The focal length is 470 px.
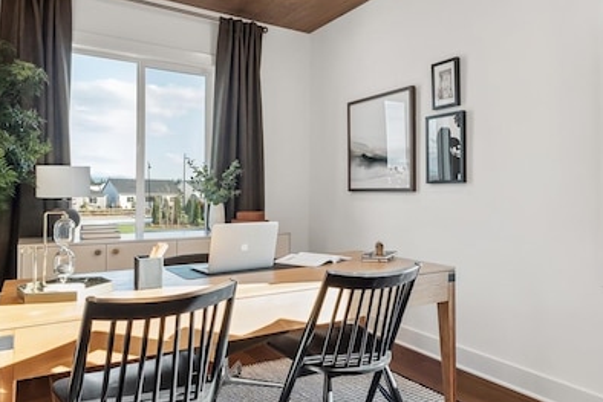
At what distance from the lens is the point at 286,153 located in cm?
455

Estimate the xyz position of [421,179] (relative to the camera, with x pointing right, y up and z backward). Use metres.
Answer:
(0.87, 0.16, -3.35)

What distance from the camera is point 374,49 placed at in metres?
3.79

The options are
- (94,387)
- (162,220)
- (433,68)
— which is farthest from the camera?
(162,220)

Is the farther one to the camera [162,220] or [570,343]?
[162,220]

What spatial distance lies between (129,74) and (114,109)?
1.06 feet

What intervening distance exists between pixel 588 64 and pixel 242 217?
2.51 metres

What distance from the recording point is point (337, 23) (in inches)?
167

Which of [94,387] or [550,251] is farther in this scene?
[550,251]

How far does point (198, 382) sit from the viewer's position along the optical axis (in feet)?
4.94

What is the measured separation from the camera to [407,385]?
9.05 ft

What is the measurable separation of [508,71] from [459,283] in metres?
1.36

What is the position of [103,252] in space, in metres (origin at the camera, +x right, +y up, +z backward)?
(-1.35, -0.35, -3.34)

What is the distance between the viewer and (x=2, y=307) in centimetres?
162

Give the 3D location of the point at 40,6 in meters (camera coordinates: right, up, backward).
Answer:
(-1.79, 1.35, -3.37)

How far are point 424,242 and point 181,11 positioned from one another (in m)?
2.72

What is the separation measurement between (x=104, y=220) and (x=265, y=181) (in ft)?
4.56

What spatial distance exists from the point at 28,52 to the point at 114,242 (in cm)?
141

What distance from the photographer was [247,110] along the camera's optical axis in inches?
164

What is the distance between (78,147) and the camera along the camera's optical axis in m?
3.75

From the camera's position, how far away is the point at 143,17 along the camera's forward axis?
153 inches

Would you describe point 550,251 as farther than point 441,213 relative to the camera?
No

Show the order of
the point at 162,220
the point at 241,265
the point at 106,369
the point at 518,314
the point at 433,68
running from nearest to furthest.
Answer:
the point at 106,369 → the point at 241,265 → the point at 518,314 → the point at 433,68 → the point at 162,220
